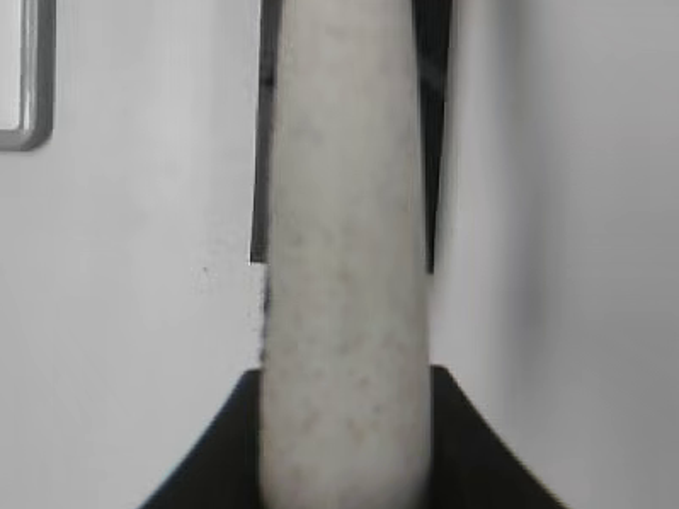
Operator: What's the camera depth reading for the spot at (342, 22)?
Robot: 3.7 inches
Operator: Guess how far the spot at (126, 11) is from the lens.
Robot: 13.8 inches
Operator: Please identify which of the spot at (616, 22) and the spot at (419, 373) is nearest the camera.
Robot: the spot at (419, 373)
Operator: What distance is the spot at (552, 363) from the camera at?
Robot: 14.3 inches
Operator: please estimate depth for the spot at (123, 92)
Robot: 14.0 inches
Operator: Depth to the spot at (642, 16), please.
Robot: 13.6 inches
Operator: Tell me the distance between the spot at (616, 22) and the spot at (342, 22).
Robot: 11.2 inches
